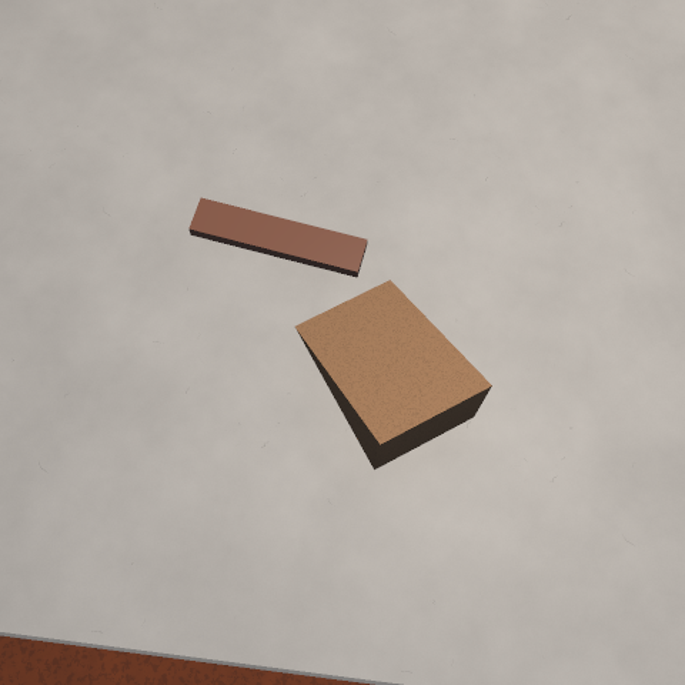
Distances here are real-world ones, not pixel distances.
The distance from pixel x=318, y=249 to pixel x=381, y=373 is 110 mm.
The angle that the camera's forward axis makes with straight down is 21 degrees.
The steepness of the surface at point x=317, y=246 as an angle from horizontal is 0 degrees.
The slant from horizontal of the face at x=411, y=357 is 31 degrees.
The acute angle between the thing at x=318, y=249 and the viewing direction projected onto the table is 77 degrees.
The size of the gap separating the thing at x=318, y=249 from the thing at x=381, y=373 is 12 mm.
